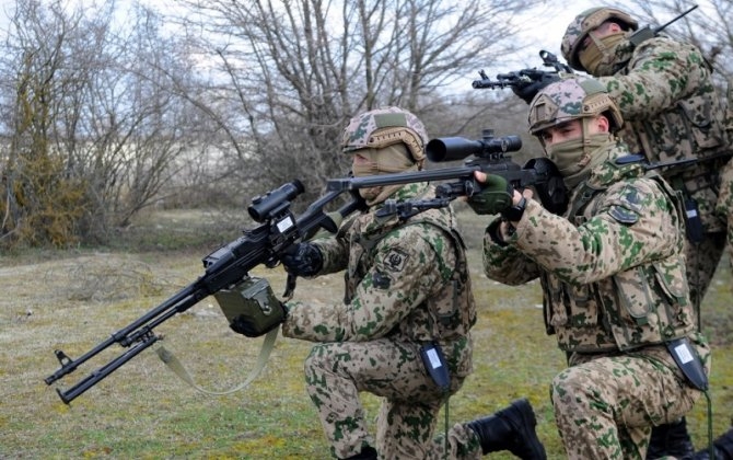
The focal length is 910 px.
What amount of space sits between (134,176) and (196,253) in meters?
2.42

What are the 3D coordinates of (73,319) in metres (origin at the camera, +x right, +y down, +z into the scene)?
(-2.57, 0.78, 7.95)

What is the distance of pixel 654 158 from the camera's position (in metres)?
4.62

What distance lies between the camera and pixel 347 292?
4.04 meters

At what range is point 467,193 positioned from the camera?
10.2 feet

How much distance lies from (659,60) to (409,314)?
5.81 ft

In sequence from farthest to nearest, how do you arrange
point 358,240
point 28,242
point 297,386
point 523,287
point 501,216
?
point 28,242
point 523,287
point 297,386
point 358,240
point 501,216

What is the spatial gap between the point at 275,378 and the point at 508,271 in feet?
9.23

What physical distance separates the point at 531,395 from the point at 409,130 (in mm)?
2441

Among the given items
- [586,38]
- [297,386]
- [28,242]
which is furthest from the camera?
[28,242]

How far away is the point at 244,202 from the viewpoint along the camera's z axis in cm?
1355

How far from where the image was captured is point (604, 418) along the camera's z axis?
3178 mm

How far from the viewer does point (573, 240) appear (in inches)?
121

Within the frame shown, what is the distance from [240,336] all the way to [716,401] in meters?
3.64

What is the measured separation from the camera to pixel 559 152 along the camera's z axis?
356 centimetres

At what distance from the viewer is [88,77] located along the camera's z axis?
13.5 m

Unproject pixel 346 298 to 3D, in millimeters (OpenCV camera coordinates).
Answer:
(-90, 304, 4035)

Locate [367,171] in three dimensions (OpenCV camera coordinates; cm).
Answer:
(0, -25, 393)

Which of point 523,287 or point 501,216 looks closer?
point 501,216

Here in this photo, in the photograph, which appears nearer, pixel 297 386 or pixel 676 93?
pixel 676 93

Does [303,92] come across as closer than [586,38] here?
No

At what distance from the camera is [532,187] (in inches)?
138

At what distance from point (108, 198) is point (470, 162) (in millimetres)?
11564
